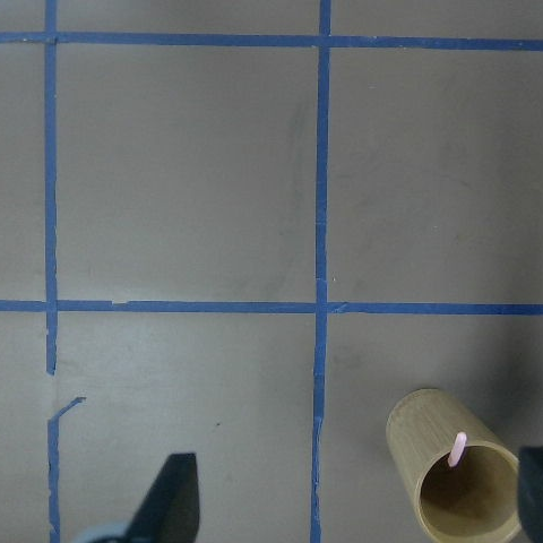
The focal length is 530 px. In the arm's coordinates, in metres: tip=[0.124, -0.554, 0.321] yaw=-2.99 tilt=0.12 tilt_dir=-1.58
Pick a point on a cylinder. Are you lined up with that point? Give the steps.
Cylinder: at (463, 502)
Going straight down, the gripper lands at: (324, 335)
Error right in the image ≈ 0.108 m
Error up in the image ≈ -0.133 m
Image right, in the arm's axes = (cos(yaw), sin(yaw)) = (cos(-2.99), sin(-2.99)) = (-0.989, -0.151)
Image up, in the arm's axes = (-sin(yaw), cos(yaw)) = (0.151, -0.989)
Move = error right × image right + error up × image up = 0.108 × (-0.989, -0.151) + (-0.133) × (0.151, -0.989) = (-0.127, 0.115) m
New position = tip + move = (0.124, -0.554) + (-0.127, 0.115) = (-0.003, -0.439) m
Distance to move = √((-0.127)² + 0.115²) = 0.171 m
Lined up (within 0.02 m)? 0.171 ≥ 0.02, so no
